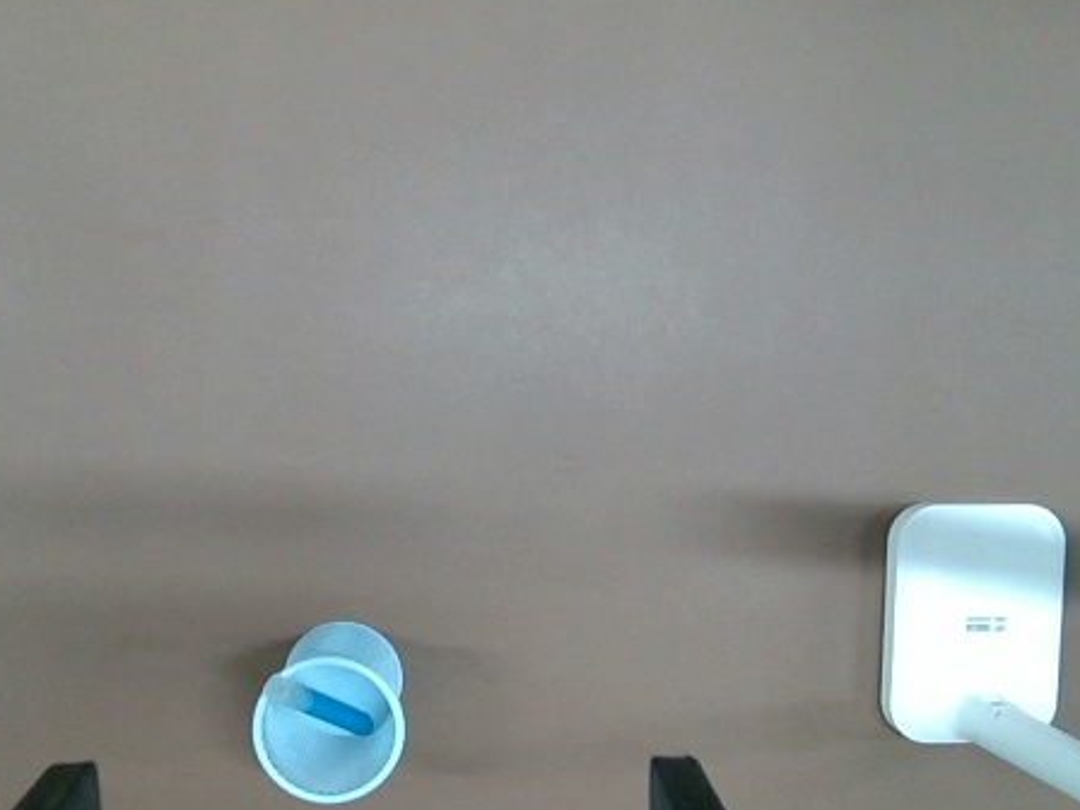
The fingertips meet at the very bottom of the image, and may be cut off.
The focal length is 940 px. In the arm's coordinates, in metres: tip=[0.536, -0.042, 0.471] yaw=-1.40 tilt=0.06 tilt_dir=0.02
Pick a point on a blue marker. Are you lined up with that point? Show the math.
Blue marker: pixel (283, 690)
Where the gripper would land: (409, 481)
Offset right in the image ≈ -0.077 m
Offset up in the image ≈ -0.119 m
Image right, in the arm's axes = (cos(yaw), sin(yaw)) = (cos(-1.40), sin(-1.40)) = (0.170, -0.985)
Image up, in the arm's axes = (-sin(yaw), cos(yaw)) = (0.985, 0.170)
Move = offset right × image right + offset up × image up = -0.077 × (0.170, -0.985) + (-0.119) × (0.985, 0.170) = (-0.130, 0.056) m
New position = tip + move = (0.536, -0.042) + (-0.130, 0.056) = (0.406, 0.014) m
Distance to move = √((-0.130)² + 0.056²) = 0.142 m
Lined up (within 0.02 m)? 0.142 ≥ 0.02, so no
